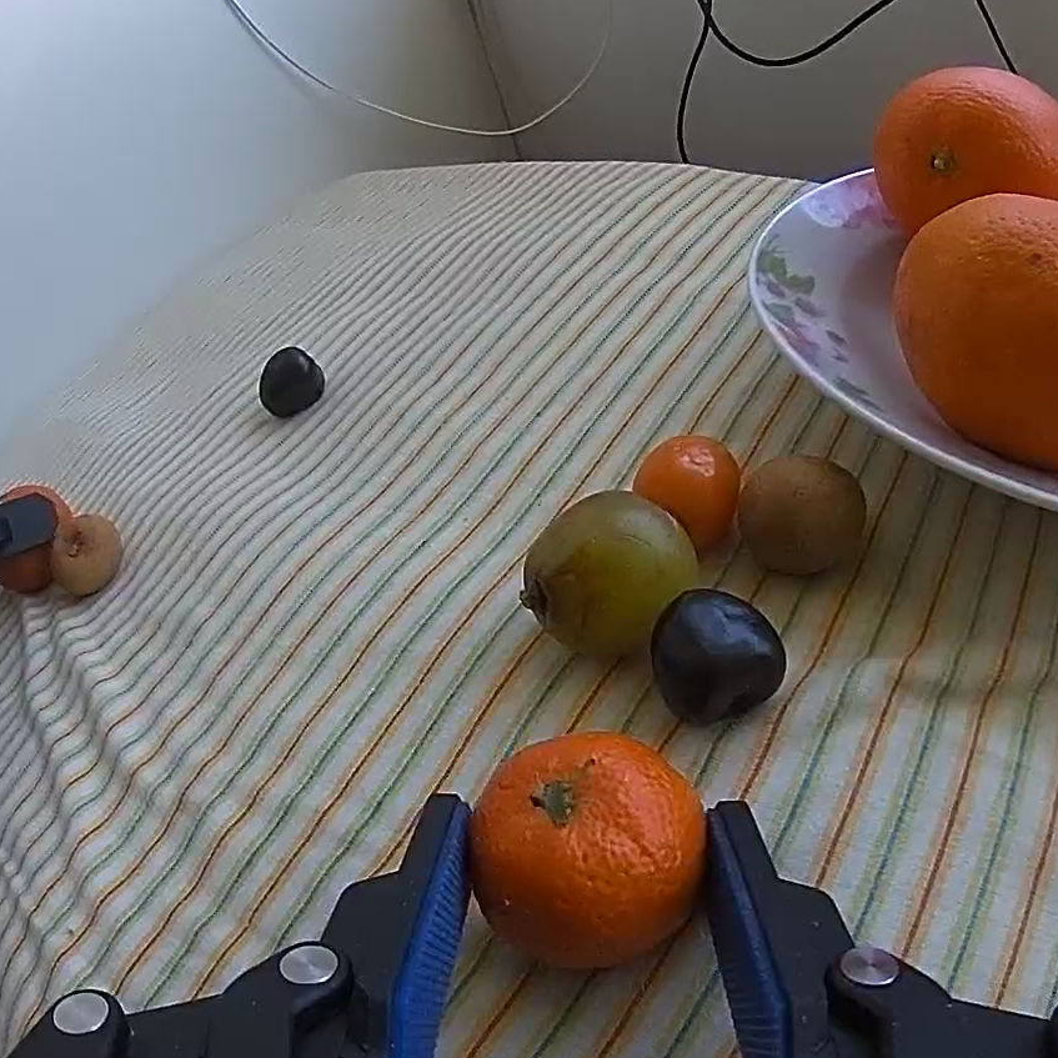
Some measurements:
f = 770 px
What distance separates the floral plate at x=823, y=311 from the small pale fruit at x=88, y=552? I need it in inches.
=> 9.2 in
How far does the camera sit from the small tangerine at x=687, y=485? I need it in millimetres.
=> 160 mm
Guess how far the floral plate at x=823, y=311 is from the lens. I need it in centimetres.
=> 18.1 cm
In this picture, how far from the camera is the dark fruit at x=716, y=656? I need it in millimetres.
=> 131 mm
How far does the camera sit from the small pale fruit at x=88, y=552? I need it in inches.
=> 8.4 in
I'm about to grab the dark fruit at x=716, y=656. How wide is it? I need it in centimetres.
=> 2.4 cm
